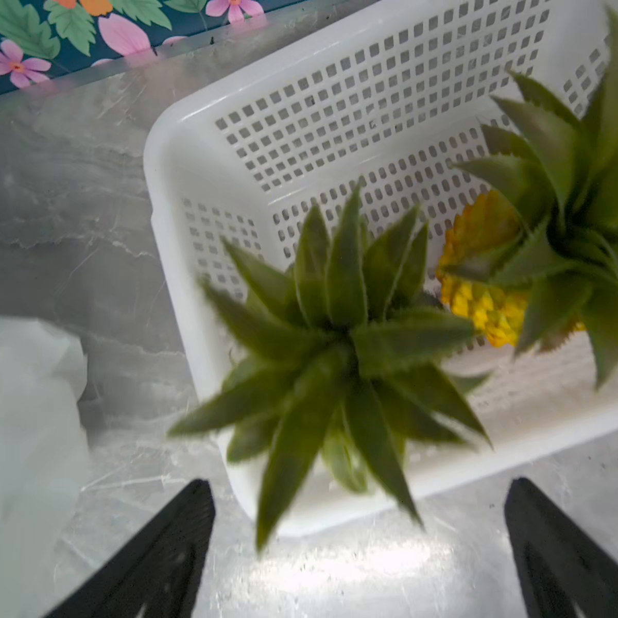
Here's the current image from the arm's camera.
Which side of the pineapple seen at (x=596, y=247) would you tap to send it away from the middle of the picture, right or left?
left
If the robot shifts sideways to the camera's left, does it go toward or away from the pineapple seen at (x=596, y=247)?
away from
